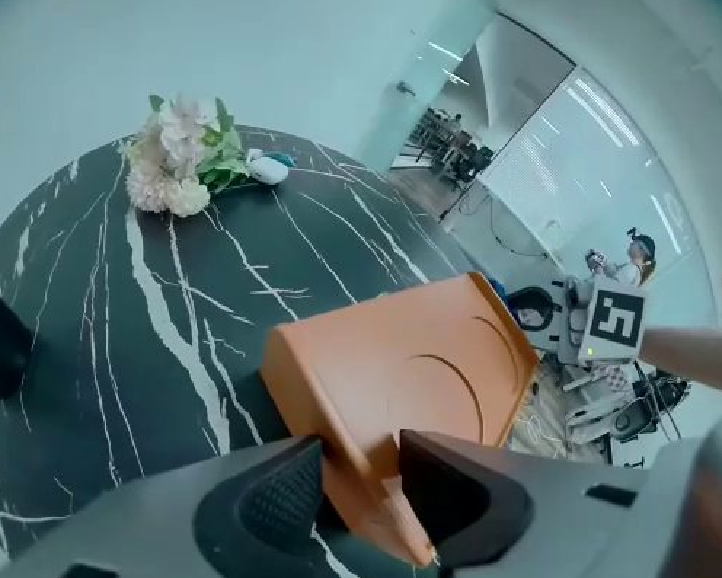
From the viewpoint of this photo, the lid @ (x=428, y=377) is 0.12 m away.
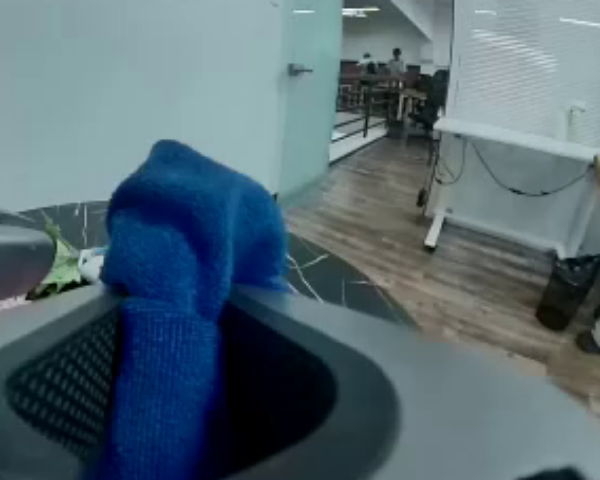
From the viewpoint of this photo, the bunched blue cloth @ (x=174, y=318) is 0.09 m away.
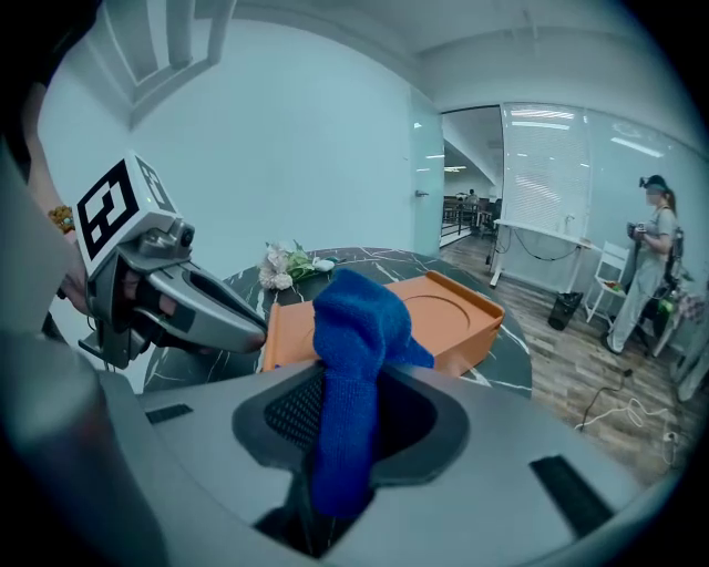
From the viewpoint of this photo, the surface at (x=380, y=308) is 0.10 m away.
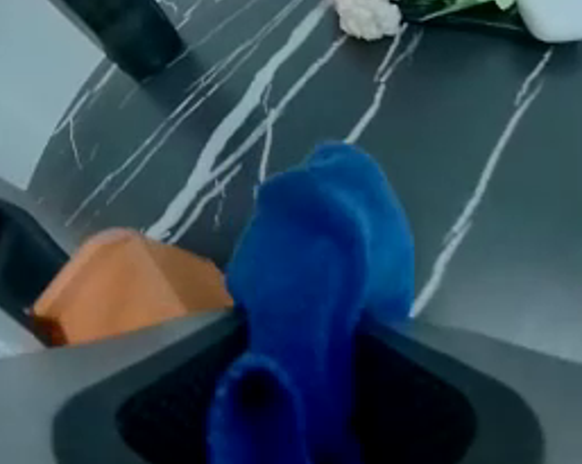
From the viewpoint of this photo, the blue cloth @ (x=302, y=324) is 0.10 m away.
